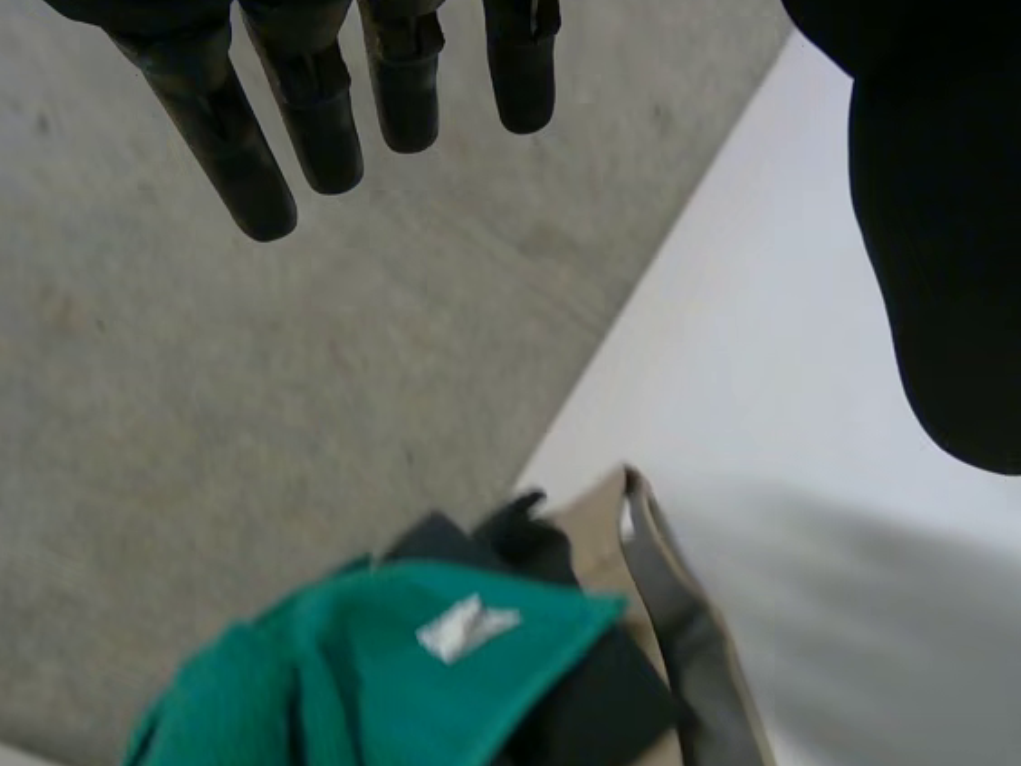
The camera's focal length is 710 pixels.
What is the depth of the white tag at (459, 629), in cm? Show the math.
Physical span ≈ 3.6 cm
Edges: (427, 649), (496, 608)
Span in pixels = √((496 - 427)² + (649 - 608)²) = 80 px
Depth = focal length × physical span / span in pixels = 710 × 3.6 / 80 = 31.9 cm
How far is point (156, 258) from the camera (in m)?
0.58
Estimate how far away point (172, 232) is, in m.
0.58
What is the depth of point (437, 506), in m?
0.67
